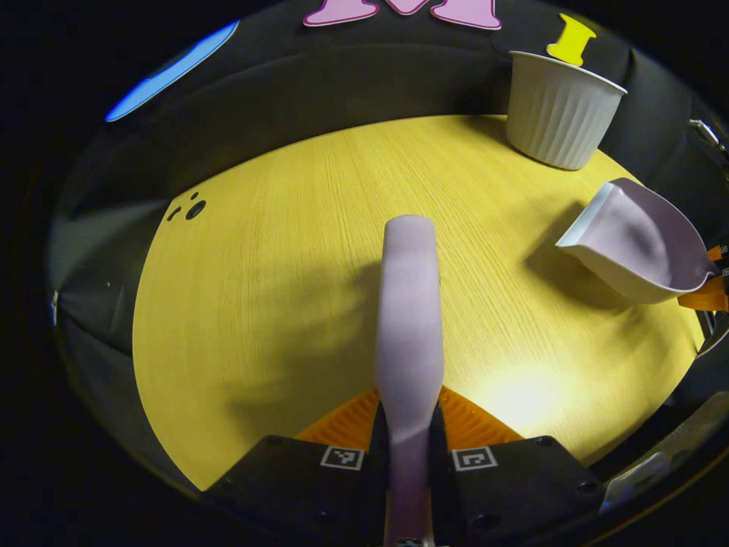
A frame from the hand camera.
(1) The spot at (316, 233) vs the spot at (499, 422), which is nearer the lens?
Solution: The spot at (499, 422) is closer.
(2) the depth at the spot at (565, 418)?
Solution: Maybe 127 millimeters.
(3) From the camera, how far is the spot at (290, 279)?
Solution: Roughly 255 millimeters from the viewpoint.
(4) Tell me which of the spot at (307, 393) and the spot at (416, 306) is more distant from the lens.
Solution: Looks like the spot at (307, 393).
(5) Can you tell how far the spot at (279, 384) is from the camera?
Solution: It's roughly 198 millimeters from the lens.
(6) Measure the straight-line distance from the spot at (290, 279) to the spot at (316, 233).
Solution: It comes to 71 millimeters.
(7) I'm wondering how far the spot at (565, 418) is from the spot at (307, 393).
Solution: Somewhere around 244 millimeters.
